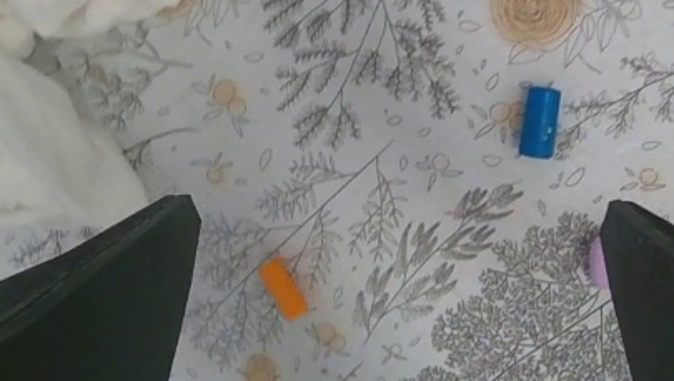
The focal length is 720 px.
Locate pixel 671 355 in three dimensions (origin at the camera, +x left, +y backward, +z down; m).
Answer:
(-0.053, -0.110, 0.026)

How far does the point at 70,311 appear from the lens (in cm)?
9.9

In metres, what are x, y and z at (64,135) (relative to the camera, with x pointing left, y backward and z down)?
(0.130, -0.356, -0.027)

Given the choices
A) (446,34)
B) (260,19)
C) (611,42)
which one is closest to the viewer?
(611,42)

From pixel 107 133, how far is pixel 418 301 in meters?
0.180

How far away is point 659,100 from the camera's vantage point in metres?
0.299

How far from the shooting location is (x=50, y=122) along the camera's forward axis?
13.85 inches

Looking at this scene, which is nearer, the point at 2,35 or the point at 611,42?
the point at 611,42

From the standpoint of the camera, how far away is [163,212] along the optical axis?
0.136 m

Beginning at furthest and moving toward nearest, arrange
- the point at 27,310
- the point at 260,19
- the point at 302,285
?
the point at 302,285, the point at 260,19, the point at 27,310

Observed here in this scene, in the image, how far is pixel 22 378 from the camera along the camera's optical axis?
0.088 meters

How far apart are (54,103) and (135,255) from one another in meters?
0.256

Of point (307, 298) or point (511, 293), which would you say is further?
point (307, 298)

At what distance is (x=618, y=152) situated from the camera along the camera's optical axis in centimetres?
31.0

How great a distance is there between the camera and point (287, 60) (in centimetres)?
34.9

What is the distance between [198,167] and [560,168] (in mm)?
180

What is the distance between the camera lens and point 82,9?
0.352 metres

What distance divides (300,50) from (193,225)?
206 millimetres

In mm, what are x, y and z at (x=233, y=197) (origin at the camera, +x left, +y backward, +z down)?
(51, -372, 3)

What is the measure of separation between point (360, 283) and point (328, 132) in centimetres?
7.7

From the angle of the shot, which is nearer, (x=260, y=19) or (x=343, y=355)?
(x=260, y=19)

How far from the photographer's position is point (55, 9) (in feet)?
1.078
